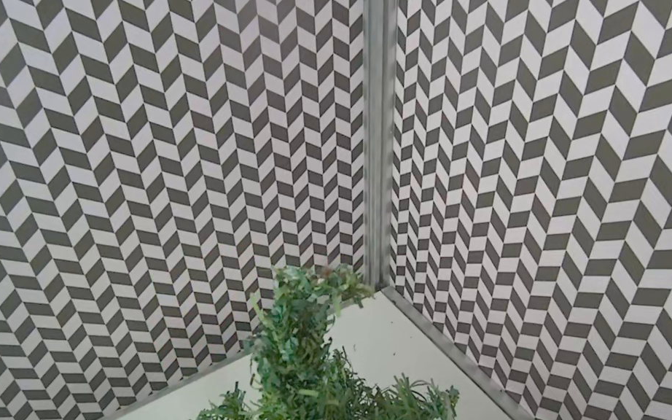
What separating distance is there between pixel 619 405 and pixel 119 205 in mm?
606

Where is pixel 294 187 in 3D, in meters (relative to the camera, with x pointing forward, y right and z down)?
(0.762, -0.070, -0.031)

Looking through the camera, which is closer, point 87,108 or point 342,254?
point 87,108

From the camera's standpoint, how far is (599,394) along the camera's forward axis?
1.866 ft

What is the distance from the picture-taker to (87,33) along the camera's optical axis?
50.4cm

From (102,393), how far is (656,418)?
707 mm

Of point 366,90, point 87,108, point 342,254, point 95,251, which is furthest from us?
point 342,254

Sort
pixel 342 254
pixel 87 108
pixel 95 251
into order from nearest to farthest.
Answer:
pixel 87 108 < pixel 95 251 < pixel 342 254

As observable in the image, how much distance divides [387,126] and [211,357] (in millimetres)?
449

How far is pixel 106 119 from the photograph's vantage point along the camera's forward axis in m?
0.55

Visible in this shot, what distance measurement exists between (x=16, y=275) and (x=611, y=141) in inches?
25.96

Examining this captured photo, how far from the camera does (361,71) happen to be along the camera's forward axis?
73.5 centimetres

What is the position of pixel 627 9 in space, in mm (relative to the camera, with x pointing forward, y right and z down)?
(448, 225, -147)

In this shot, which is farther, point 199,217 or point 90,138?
point 199,217

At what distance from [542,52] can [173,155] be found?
0.42m

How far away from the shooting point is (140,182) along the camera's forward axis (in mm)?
610

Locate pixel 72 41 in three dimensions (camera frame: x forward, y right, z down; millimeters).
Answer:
(498, -284, -168)

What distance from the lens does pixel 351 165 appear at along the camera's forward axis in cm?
80.7

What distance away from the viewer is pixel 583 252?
54.2 cm

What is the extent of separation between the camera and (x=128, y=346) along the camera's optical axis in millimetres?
703

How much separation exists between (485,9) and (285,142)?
0.29 meters

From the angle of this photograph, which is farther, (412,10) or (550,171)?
(412,10)

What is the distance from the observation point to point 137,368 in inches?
28.78
